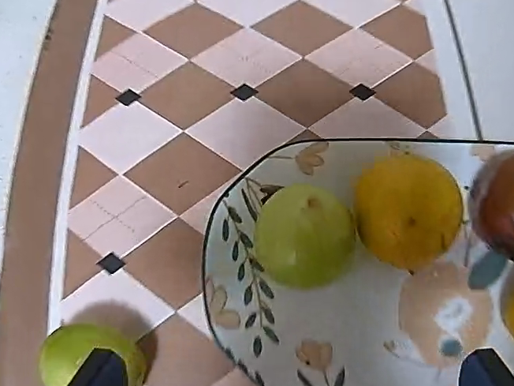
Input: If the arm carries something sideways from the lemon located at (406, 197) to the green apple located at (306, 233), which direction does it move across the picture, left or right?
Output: Left
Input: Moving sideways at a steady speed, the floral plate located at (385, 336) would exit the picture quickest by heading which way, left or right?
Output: Right
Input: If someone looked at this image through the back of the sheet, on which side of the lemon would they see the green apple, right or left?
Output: Right
